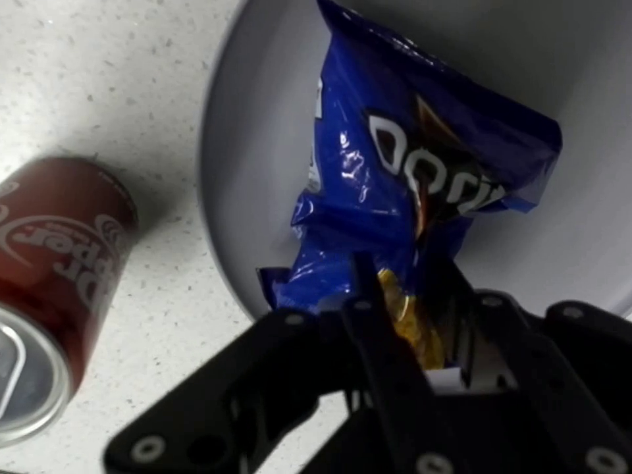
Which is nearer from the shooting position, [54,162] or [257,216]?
[54,162]

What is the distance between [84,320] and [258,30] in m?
0.123

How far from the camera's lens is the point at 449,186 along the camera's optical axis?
0.156 m

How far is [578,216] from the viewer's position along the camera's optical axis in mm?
256

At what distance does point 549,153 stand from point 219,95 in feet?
0.416

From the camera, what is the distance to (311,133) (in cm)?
21.3

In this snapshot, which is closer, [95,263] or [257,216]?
[95,263]

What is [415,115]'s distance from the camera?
16.1 centimetres

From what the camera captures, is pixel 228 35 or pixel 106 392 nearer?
pixel 228 35

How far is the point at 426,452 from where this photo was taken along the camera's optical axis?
72mm

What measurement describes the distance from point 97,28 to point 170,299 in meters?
0.128

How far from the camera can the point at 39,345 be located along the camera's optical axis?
12.5cm

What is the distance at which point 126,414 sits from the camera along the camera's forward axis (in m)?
0.274

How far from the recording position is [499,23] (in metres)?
0.205

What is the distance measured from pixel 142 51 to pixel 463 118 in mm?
127

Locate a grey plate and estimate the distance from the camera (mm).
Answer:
(605,218), 260 mm

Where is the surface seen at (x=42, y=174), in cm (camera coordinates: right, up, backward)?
(-10.4, 2.4, -18.1)

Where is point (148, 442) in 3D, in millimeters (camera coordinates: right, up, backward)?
(-29, -36, -84)
